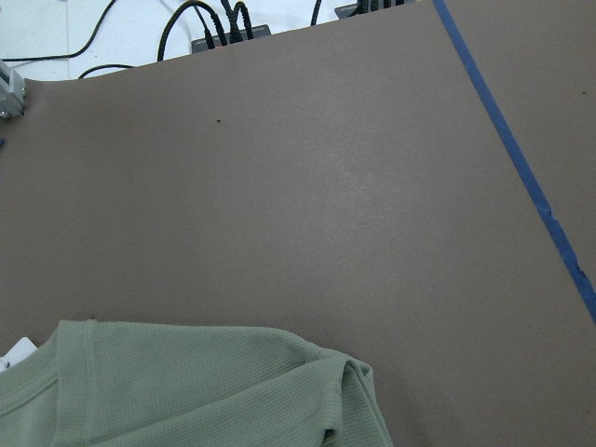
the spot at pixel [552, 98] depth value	0.346 metres
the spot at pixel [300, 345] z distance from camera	0.273 metres
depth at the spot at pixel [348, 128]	0.346 metres
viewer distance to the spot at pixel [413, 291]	0.291 metres
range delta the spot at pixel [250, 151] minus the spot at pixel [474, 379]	0.076 metres
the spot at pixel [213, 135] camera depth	0.350 metres
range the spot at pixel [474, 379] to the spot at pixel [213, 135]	0.259 metres
